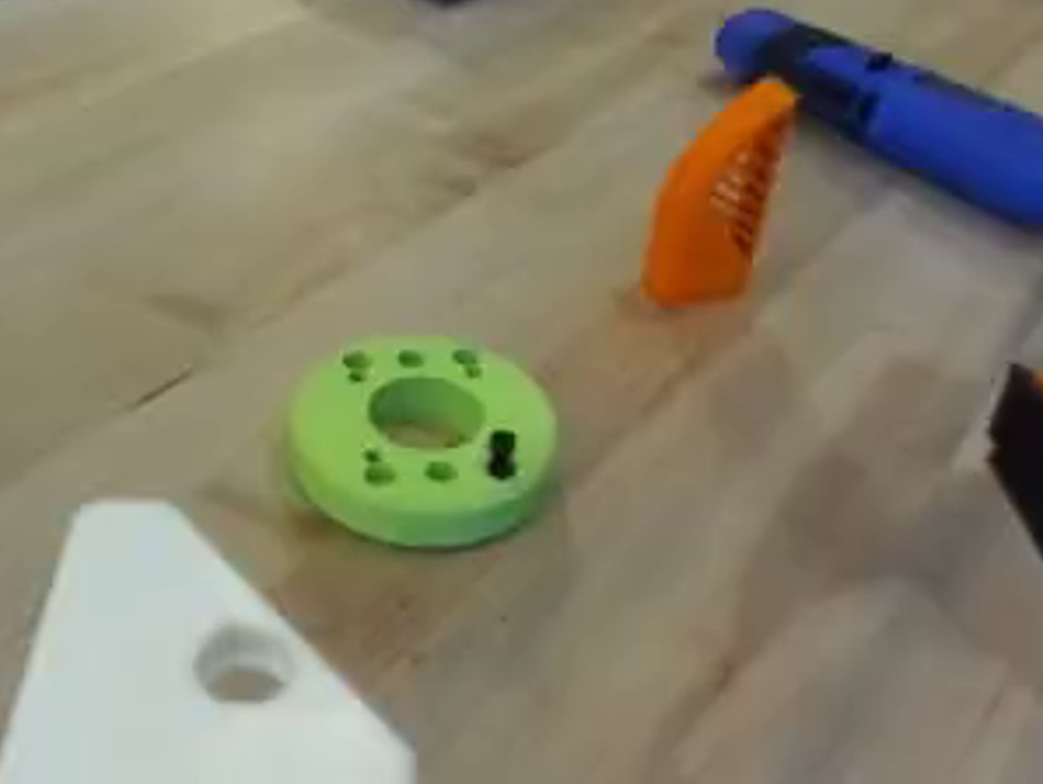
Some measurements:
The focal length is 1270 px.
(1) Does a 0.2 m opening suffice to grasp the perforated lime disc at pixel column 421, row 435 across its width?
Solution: Yes.
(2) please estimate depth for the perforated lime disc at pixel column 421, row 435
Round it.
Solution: 44 cm.
